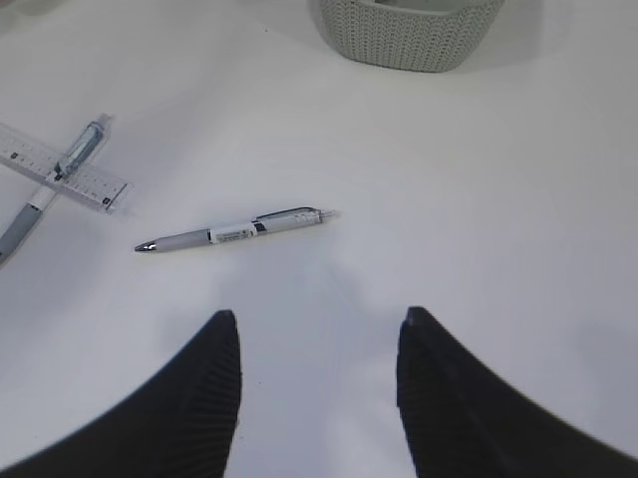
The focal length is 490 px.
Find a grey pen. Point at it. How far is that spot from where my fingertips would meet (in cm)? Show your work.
Where the fingertips would meet: at (316, 322), depth ≈ 12.1 cm
Grey pen: at (295, 218), depth ≈ 36.4 cm
Ahead = object depth - fingertip depth = 36.4 - 12.1 = 24.3 cm
Right of the fingertips ≈ -1.8 cm
Down from the fingertips ≈ -2.6 cm
Straight-line distance = √(ahead² + right² + down²) = √(24.3² + (-1.8)² + (-2.6)²) = 24.5 cm
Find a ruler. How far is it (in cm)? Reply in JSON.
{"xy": [92, 186], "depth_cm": 38.6}
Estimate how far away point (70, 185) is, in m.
0.383
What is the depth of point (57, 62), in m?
0.443
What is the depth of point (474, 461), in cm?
7.0
